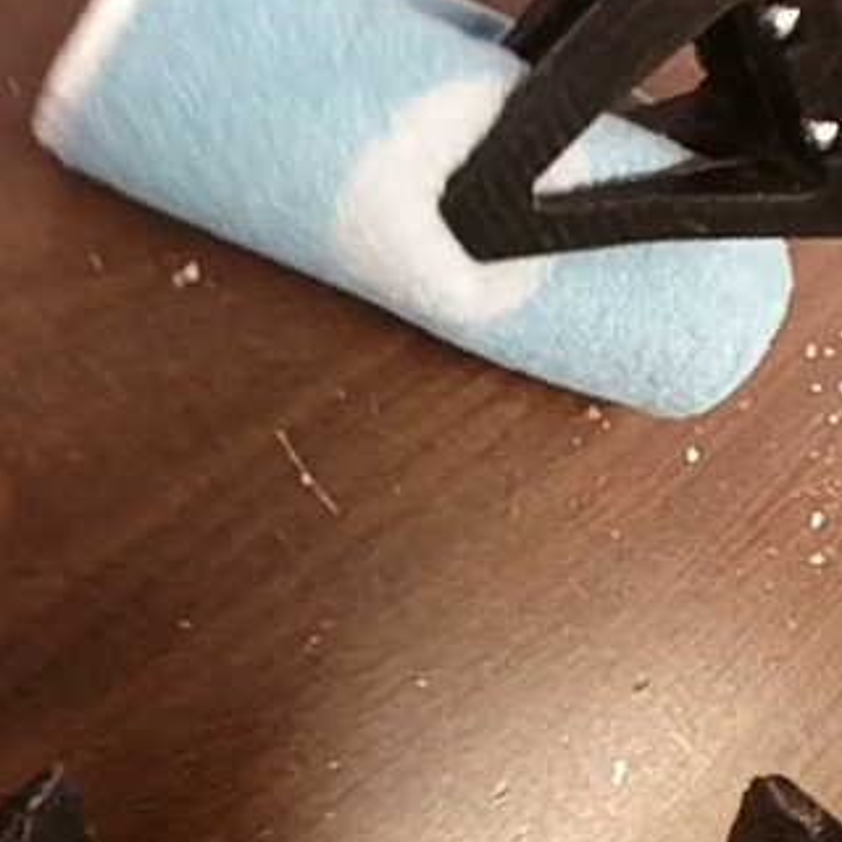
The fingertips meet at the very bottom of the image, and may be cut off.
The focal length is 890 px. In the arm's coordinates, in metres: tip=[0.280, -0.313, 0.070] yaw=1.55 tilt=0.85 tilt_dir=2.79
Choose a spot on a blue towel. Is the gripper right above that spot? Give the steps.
Blue towel: at (259, 80)
Where the gripper would land: (295, 788)
Offset right in the image ~ -0.022 m
Offset up in the image ~ 0.105 m
Image right, in the arm's axes = (cos(yaw), sin(yaw)) = (cos(1.55), sin(1.55)) = (0.021, 1.000)
Image up, in the arm's axes = (-sin(yaw), cos(yaw)) = (-1.000, 0.021)
Move = offset right * image right + offset up * image up = -0.022 * (0.021, 1.000) + 0.105 * (-1.000, 0.021) = (-0.105, -0.020) m
Target = tip + move = (0.280, -0.313) + (-0.105, -0.020) = (0.175, -0.333) m
Distance to move = sqrt((-0.105)**2 + (-0.020)**2) = 0.107 m
Lined up (within 0.02 m)? 0.107 >= 0.02, so no
